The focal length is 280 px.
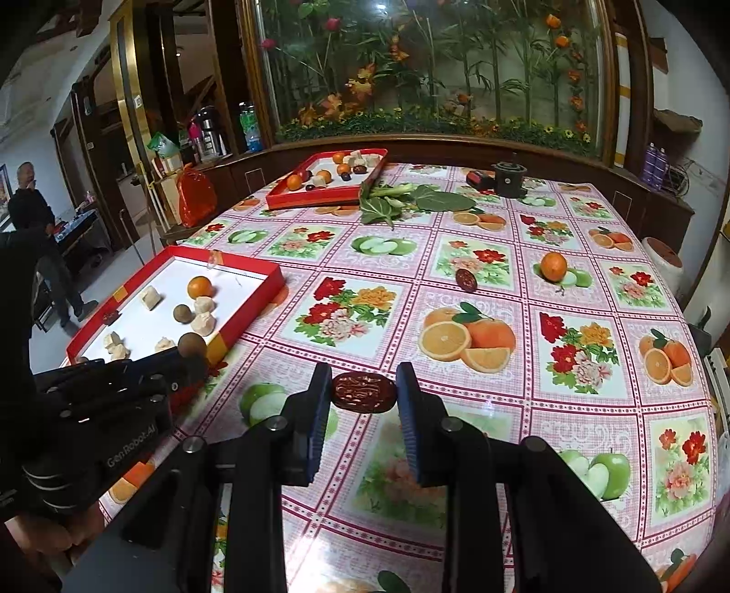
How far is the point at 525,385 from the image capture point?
194 millimetres

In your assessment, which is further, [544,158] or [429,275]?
[544,158]

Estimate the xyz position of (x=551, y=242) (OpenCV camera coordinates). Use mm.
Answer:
(282, -86, 341)

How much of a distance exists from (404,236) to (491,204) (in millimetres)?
205

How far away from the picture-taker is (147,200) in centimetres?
164.8

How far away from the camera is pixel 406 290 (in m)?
0.296

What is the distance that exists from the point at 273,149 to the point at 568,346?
1.567 metres

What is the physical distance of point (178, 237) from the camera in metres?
1.354

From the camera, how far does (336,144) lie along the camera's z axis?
124.5 cm

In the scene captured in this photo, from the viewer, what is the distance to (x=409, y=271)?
31.9cm

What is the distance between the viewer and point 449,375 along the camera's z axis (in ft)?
0.705

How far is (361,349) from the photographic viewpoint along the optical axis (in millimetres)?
245

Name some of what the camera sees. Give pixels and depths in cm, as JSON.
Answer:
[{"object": "wrinkled dark-red date", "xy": [362, 391], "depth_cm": 10.7}, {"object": "loose tangerine", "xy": [553, 266], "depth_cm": 26.4}]

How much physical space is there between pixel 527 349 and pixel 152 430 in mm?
274

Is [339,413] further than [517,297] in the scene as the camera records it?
No

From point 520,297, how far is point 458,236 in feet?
0.441

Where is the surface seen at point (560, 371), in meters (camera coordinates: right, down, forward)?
(0.173, 0.061, 0.195)

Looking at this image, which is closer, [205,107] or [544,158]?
[544,158]
